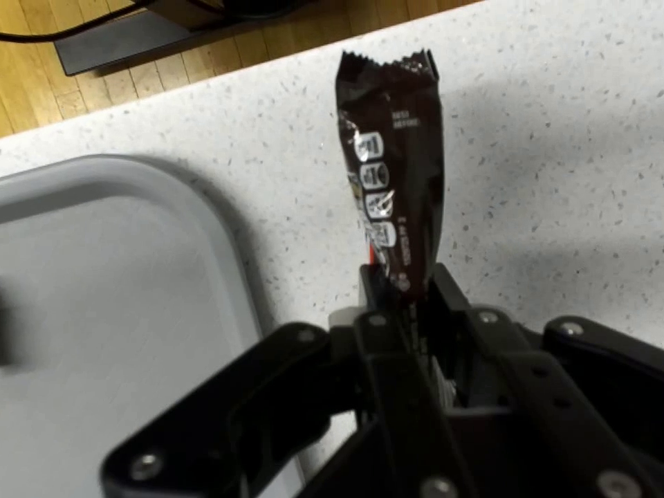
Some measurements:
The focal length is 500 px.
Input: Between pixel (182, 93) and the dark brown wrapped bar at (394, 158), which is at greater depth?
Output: Pixel (182, 93) sits farther back.
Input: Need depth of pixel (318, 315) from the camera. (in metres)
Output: 0.248 m, roughly.
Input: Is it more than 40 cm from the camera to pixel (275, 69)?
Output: no
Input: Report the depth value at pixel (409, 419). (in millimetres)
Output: It's 84 mm away.
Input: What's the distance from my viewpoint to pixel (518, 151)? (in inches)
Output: That's 8.9 in.
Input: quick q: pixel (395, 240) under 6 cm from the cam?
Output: no
